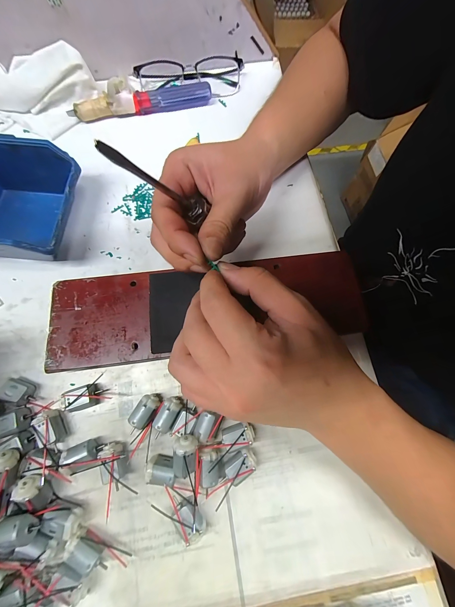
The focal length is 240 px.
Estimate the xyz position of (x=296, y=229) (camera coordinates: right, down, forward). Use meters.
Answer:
(0.080, -0.085, 0.276)

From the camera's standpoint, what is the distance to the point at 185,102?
316 millimetres

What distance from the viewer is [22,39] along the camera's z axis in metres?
0.283

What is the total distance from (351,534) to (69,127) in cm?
53.4

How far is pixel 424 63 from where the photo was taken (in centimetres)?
24.3

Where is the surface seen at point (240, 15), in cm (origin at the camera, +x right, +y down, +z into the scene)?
(1.6, -35.9, 29.8)

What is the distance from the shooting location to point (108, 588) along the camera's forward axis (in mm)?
188

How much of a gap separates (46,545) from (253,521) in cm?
16.1

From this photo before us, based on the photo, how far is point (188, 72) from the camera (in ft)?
1.069

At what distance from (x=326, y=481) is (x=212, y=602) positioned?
12.7 cm

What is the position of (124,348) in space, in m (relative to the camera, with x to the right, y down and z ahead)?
(-0.092, 0.041, 0.214)

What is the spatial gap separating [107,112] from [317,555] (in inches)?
20.41

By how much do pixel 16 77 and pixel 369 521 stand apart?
60.3cm

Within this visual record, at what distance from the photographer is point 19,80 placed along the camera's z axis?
29.4cm

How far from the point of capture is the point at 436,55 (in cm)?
23.8

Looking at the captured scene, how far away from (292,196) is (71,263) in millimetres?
266

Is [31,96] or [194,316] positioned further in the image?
[31,96]

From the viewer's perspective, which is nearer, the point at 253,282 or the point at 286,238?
the point at 253,282

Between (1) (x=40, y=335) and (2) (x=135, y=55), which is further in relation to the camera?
(2) (x=135, y=55)

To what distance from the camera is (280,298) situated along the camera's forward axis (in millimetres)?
151

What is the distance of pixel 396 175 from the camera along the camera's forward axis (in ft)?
1.049

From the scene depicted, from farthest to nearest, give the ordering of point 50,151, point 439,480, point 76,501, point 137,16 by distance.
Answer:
1. point 137,16
2. point 50,151
3. point 76,501
4. point 439,480

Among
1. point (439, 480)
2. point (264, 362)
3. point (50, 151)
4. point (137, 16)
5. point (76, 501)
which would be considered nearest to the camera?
point (264, 362)
